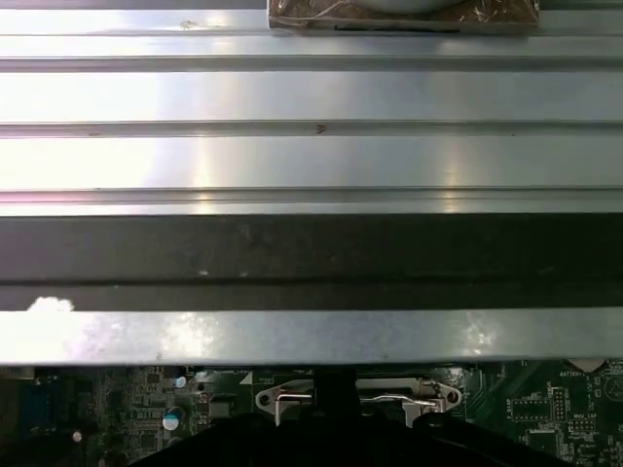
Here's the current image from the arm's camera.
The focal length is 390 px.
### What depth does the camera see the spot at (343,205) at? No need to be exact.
225 millimetres

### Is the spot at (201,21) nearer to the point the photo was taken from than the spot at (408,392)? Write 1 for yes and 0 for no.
0

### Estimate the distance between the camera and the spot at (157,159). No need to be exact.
226 millimetres

